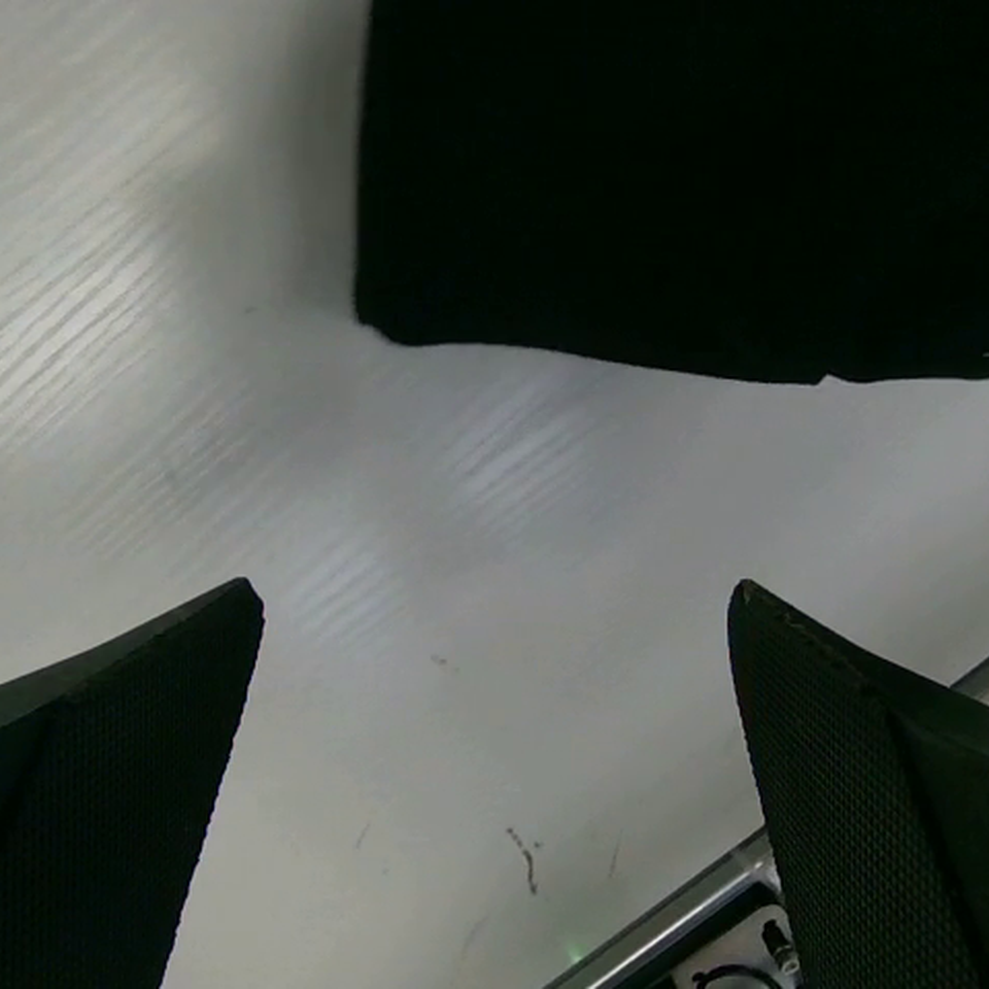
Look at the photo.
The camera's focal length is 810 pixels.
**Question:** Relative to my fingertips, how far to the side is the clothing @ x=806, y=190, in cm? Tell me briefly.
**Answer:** Something like 8.4 centimetres to the right.

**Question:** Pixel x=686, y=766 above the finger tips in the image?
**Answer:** No.

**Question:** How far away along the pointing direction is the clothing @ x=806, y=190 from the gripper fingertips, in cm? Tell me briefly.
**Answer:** 12.8 centimetres ahead.

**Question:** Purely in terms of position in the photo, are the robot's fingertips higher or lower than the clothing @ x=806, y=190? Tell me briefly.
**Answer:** In the photo, the robot's fingertips appear lower than the clothing @ x=806, y=190.

